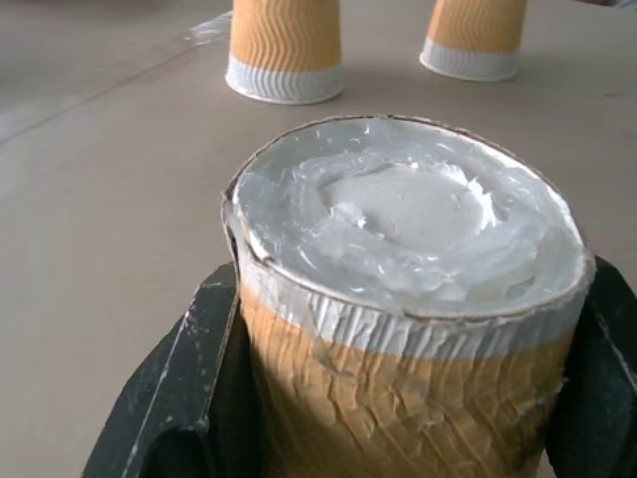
Depth of the spot at (241, 117) from the viewer (inches)? Answer in a sentence. -> The camera depth at the spot at (241, 117) is 10.5 inches.
Work out how far the spot at (376, 414) is from the camera's viewpoint. In inches, please. Answer in a sentence. -> The depth of the spot at (376, 414) is 2.4 inches.
closer one? the spot at (325, 143) / the spot at (205, 351)
Answer in a sentence. -> The nearer to the camera, of the spot at (325, 143) and the spot at (205, 351), is the spot at (205, 351).
Not the pixel distance, the real one: how far is the spot at (376, 414) from the spot at (205, 351) (inches)? Answer in a sentence. -> Measured point to point, the spot at (376, 414) and the spot at (205, 351) are 0.9 inches apart.
What's the depth of the spot at (288, 347) in this frame (inches)? Answer in a sentence. -> The distance from the camera to the spot at (288, 347) comes out to 2.5 inches.
Straight-line distance, the spot at (241, 117) to the spot at (325, 143) (inches)? Answer in a sentence. -> The segment joining the spot at (241, 117) and the spot at (325, 143) has a length of 7.3 inches.
depth of the spot at (508, 346)
In inches, please. Answer in a sentence. -> Seen from the camera, the spot at (508, 346) lies at a depth of 2.3 inches.
Report the point-to-point distance between the spot at (288, 347) and the spot at (457, 214). In inches, please. Answer in a sentence. -> The spot at (288, 347) and the spot at (457, 214) are 1.3 inches apart.
